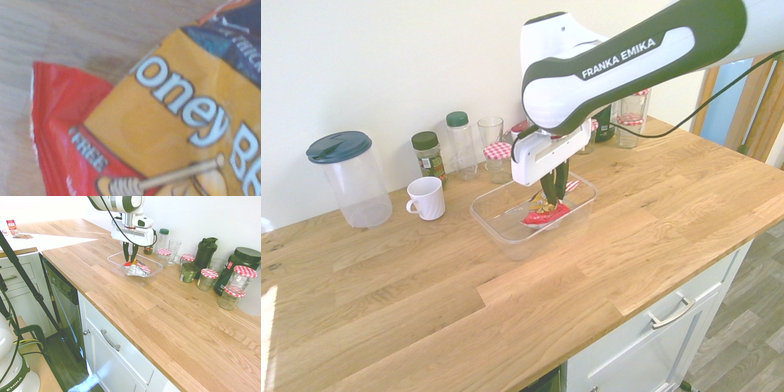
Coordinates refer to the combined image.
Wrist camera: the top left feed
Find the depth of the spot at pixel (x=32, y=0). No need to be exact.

Approximately 24 centimetres.

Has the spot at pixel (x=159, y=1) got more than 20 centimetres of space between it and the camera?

Yes.

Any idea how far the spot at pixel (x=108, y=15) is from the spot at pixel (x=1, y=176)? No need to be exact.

Approximately 8 centimetres.

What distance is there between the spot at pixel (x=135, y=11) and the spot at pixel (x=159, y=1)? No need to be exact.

Approximately 1 centimetre.

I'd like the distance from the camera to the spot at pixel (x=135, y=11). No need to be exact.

Approximately 25 centimetres.

